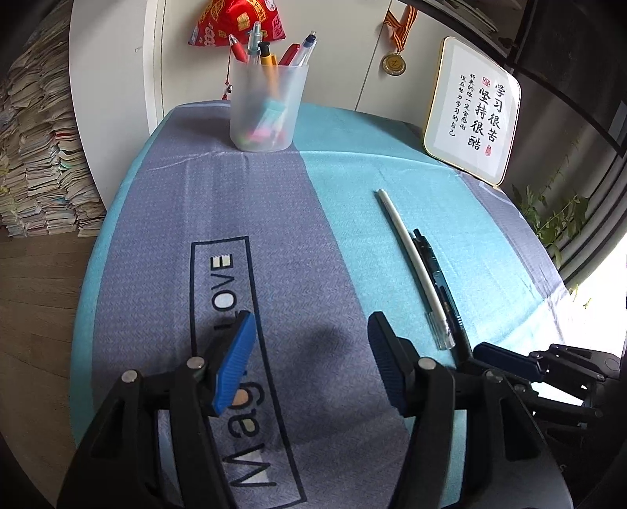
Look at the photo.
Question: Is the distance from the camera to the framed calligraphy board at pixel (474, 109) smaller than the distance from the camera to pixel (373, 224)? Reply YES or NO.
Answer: NO

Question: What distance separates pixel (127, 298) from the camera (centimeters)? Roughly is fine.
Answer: 11 cm

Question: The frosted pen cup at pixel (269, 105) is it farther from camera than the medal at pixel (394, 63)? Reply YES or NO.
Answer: NO

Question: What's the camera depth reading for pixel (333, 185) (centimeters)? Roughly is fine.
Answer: 22 cm

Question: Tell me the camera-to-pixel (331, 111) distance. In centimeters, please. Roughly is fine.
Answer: 35 cm

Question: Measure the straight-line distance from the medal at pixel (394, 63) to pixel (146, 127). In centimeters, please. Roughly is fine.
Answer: 64 cm

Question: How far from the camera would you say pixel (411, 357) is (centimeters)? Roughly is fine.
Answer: 8 cm

